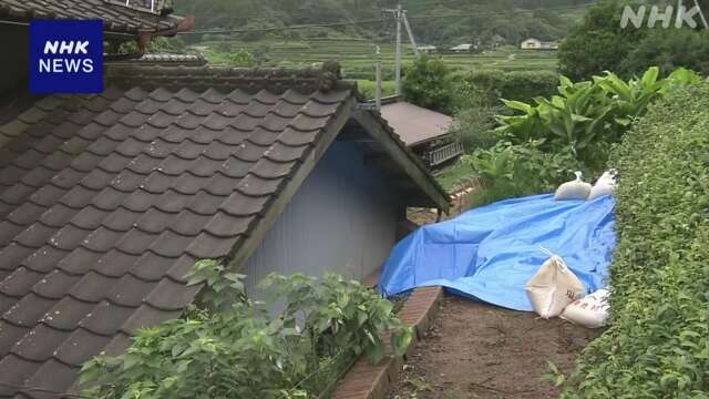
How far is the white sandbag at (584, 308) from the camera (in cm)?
498.0
